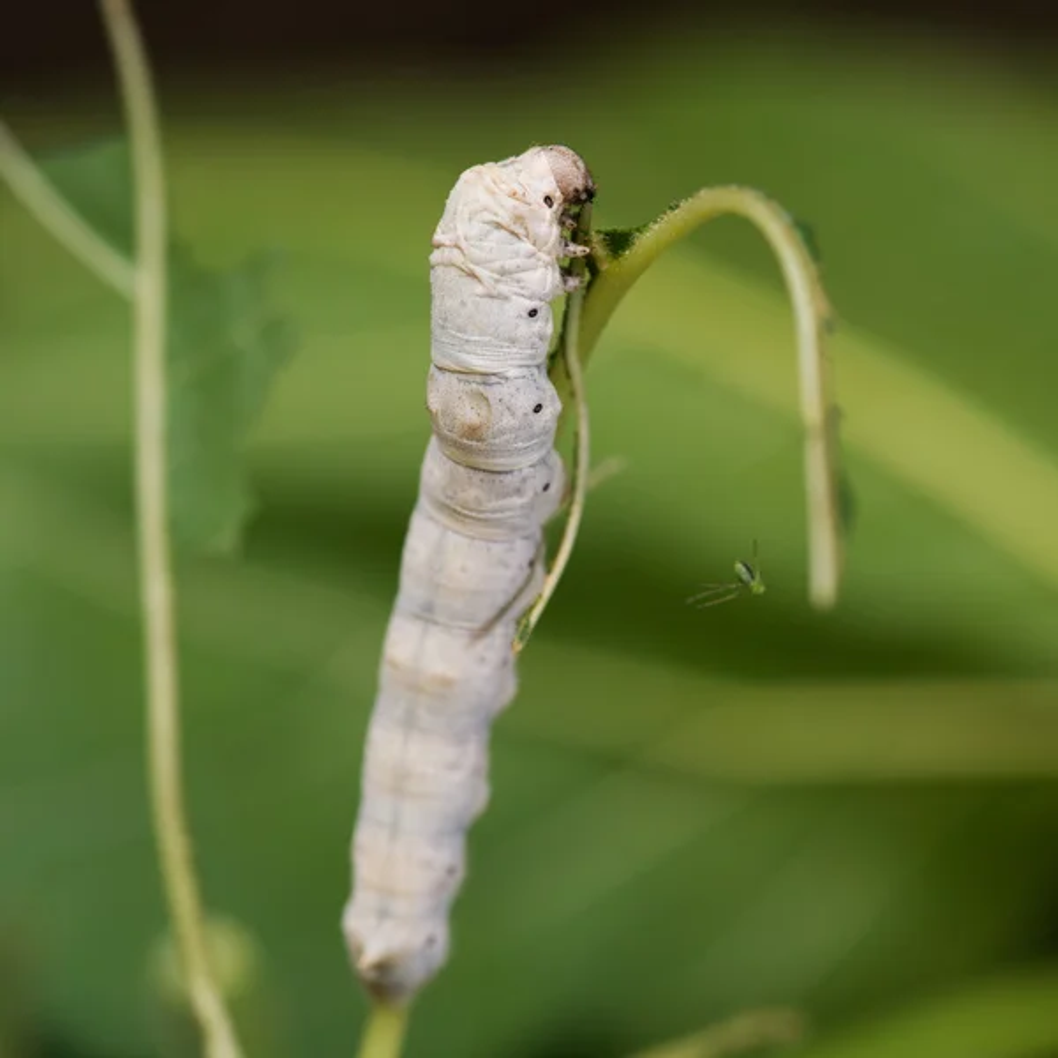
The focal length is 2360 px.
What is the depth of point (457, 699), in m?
0.183
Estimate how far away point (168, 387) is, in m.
0.218
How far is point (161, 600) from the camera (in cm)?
20.4
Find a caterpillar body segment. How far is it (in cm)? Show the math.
Location: (462, 556)
Opposite edges: (392, 1000), (526, 154)
Size in the image = √((526 − 392)² + (1000 − 154)²) = 857 px
Actual size ≈ 6.5 cm
Depth = focal length × actual size ÷ size in the image = 2360 × 6.5 ÷ 857 = 17.9 cm
